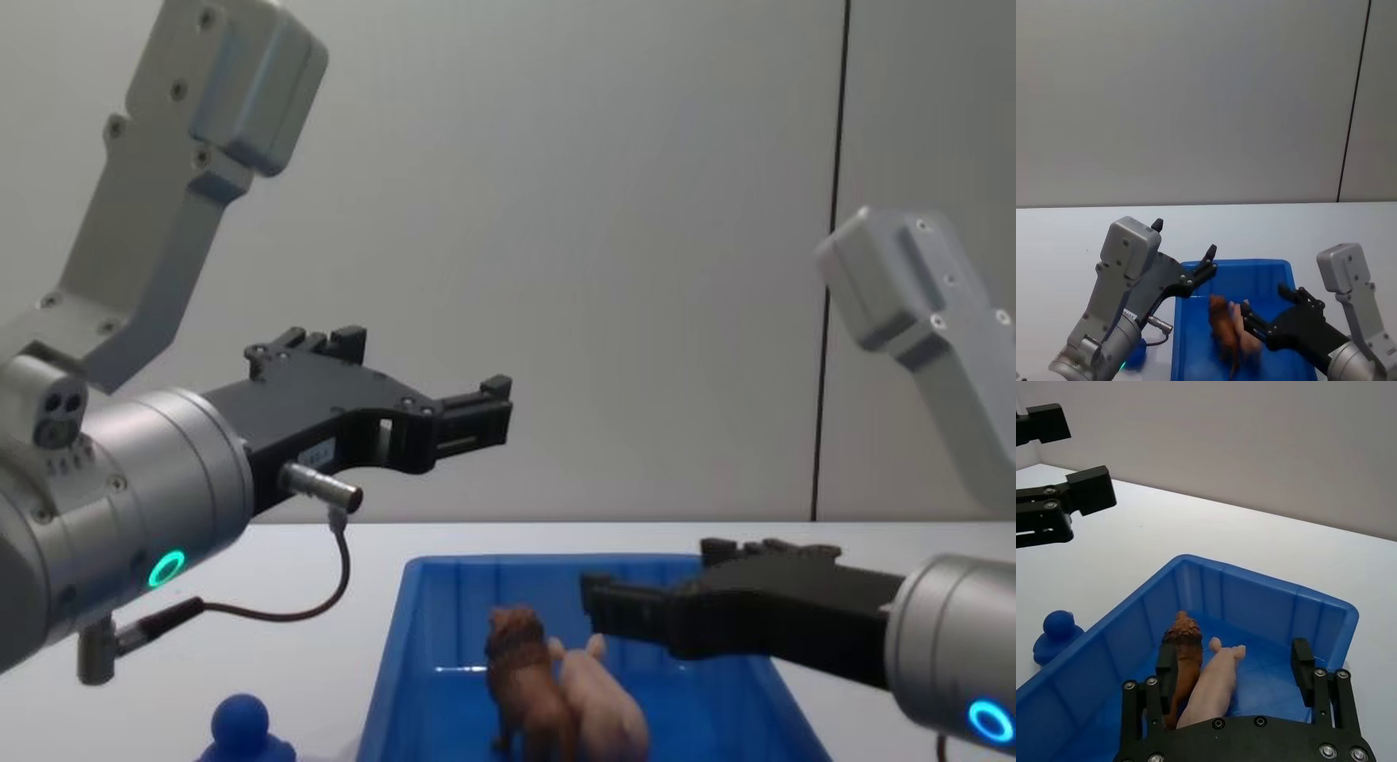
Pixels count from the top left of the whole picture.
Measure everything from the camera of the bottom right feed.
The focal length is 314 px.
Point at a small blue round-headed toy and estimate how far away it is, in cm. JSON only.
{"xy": [1055, 633], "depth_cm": 29.1}
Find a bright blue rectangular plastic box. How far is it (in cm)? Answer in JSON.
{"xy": [1268, 582], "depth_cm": 27.6}
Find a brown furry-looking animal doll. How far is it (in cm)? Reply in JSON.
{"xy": [1184, 650], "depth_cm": 23.4}
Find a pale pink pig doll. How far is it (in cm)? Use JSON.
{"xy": [1220, 677], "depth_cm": 22.6}
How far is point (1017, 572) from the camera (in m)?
0.420
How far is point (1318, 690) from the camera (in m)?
0.142
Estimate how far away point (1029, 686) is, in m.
0.201
